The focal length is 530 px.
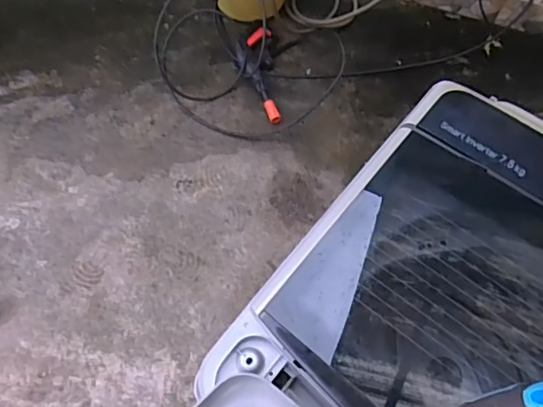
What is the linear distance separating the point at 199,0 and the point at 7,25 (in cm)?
67.0

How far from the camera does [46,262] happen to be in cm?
147.8

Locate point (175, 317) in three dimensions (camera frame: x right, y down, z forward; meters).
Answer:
(-0.256, 0.302, 1.414)

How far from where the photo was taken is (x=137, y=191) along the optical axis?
157.3cm

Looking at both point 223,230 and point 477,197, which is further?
point 223,230

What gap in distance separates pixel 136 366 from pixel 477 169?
103.9cm

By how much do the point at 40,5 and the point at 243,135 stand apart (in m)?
0.905

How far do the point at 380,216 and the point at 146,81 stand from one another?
4.296 feet

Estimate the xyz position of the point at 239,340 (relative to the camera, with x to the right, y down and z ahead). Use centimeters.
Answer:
(-3.4, 14.9, 57.9)

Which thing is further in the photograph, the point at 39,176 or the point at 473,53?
the point at 473,53

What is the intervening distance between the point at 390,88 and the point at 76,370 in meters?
1.238

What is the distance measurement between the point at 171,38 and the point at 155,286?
0.826m

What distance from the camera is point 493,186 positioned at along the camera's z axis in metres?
0.630

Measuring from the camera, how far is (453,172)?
0.639 m

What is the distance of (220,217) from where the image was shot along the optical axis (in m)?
1.548

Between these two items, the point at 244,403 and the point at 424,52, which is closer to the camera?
the point at 244,403

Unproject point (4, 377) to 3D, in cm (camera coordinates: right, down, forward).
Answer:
(-67.5, 44.0, 134.8)

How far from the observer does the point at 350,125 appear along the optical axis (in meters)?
1.686

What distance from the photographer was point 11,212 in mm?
1542

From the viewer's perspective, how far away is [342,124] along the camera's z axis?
1652 mm

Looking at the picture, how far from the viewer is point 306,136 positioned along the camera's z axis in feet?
5.438

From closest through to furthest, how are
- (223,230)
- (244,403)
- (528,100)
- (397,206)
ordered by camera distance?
(244,403)
(397,206)
(223,230)
(528,100)

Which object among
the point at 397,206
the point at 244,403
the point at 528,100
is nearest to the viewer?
the point at 244,403
